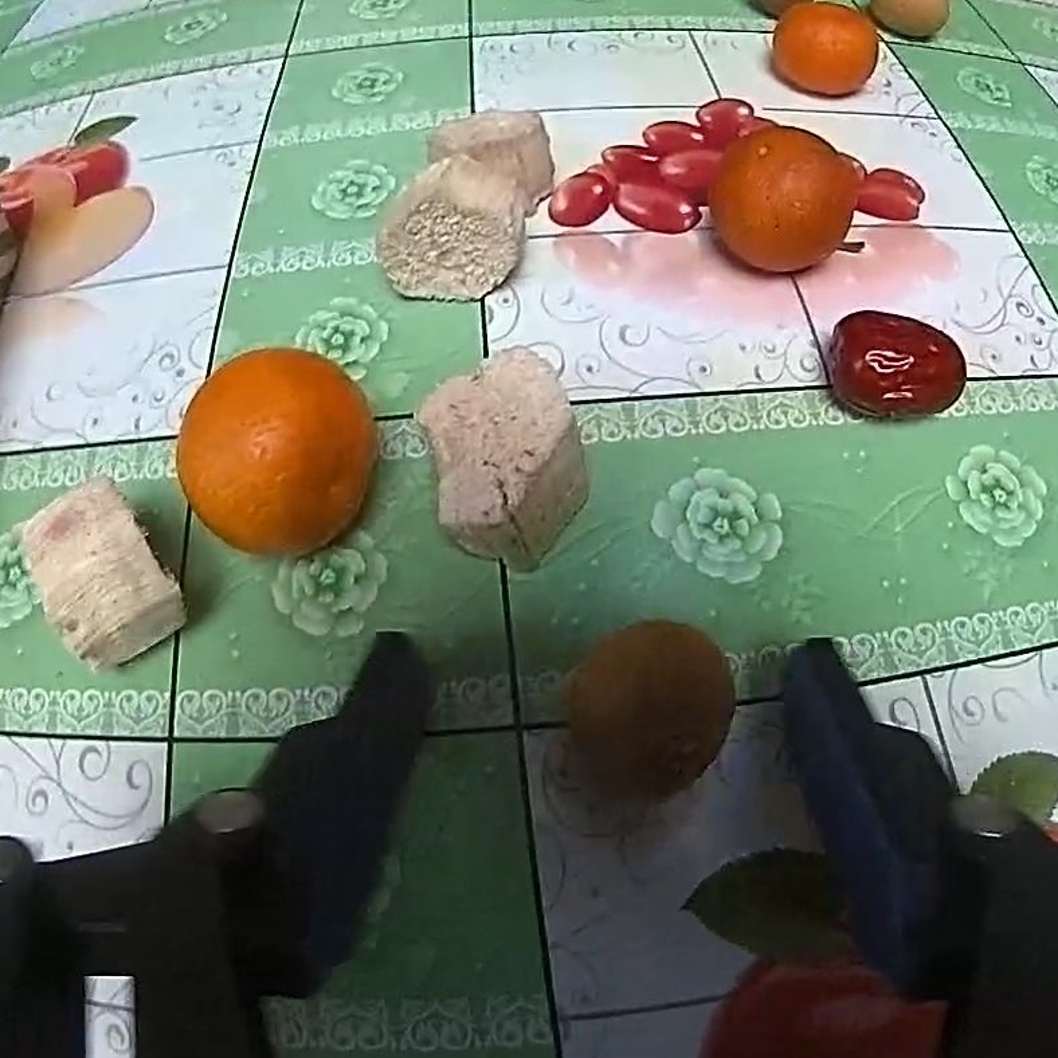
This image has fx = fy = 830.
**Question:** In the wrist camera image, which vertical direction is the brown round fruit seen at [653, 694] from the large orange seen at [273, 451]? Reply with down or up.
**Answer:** Down.

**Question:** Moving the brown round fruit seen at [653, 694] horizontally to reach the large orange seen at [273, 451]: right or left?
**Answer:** Left.

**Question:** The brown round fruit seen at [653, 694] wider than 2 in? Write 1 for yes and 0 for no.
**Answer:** 0

